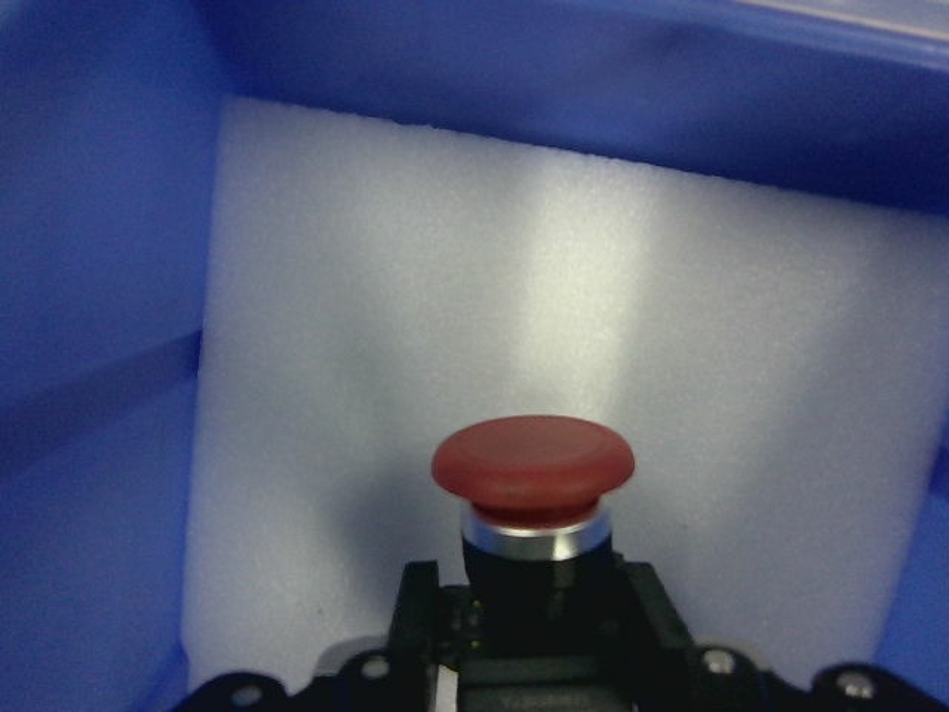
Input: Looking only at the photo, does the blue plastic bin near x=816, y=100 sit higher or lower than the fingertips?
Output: higher
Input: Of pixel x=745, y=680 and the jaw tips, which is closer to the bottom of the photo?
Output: pixel x=745, y=680
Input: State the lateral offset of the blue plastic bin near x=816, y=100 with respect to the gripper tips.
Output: 51 millimeters right
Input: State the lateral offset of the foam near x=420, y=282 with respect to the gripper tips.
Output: 25 millimeters left
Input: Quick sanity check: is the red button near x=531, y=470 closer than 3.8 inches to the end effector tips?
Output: yes
